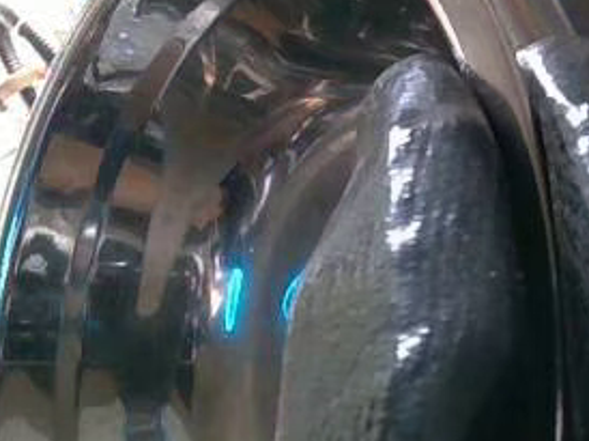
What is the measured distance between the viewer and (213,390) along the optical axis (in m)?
0.180

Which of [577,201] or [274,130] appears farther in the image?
[274,130]

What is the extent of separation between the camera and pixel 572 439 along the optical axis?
0.215ft

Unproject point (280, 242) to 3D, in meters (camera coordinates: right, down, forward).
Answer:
(-0.003, 0.004, 0.176)

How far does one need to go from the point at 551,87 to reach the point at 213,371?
0.389 feet

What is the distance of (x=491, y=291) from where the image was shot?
6.1 cm

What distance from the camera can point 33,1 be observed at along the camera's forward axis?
0.513 meters

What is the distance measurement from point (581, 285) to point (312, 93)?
109 millimetres

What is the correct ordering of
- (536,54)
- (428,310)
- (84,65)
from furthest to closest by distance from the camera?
(84,65) → (536,54) → (428,310)

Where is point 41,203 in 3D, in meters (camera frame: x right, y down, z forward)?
(-0.050, -0.004, 0.181)

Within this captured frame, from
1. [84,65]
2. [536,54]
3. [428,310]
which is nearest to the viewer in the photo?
[428,310]

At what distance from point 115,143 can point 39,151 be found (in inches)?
0.57

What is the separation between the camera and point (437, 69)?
8.0 centimetres

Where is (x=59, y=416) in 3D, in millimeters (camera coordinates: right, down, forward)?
(-46, 38, 184)

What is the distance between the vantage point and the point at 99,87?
0.172m

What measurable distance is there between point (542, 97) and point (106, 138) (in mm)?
119

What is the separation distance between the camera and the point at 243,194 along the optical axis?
179 mm

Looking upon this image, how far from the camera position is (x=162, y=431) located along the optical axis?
18.0 cm

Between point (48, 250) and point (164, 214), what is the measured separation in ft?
0.078

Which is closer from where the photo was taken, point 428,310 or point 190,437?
point 428,310

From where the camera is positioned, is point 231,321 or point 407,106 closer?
point 407,106

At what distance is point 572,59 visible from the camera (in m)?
0.078
